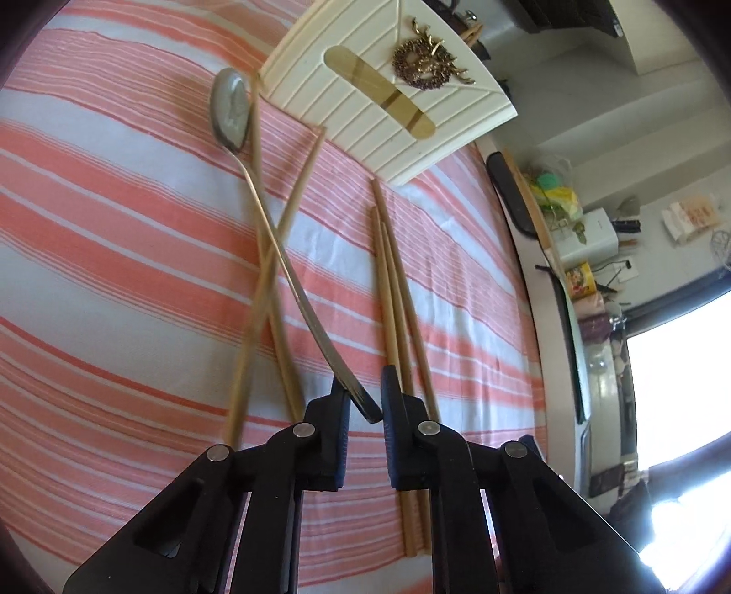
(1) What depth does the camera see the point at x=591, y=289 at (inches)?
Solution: 27.7
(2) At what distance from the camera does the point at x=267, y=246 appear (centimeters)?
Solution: 12.4
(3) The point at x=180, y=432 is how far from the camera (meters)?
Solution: 0.076
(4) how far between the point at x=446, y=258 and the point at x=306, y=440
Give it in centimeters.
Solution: 22.2
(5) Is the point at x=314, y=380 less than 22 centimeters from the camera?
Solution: yes
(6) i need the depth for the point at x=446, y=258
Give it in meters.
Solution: 0.257
